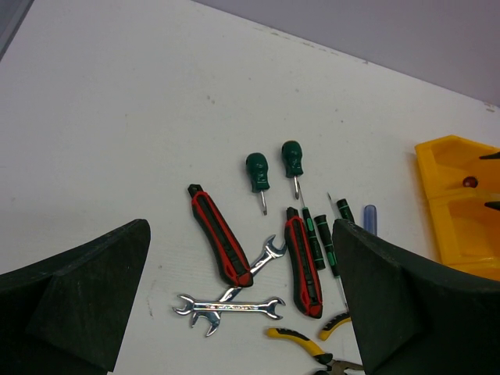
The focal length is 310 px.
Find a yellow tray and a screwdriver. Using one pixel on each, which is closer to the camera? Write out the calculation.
Yellow tray: at (466, 226), depth ≈ 58.7 cm
Screwdriver: at (258, 168), depth ≈ 45.6 cm
Depths: 45.6 < 58.7
Closer: screwdriver
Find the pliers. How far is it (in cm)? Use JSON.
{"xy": [289, 335], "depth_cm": 38.9}
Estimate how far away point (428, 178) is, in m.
0.57
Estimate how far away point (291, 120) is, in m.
0.55
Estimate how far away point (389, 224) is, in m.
0.53
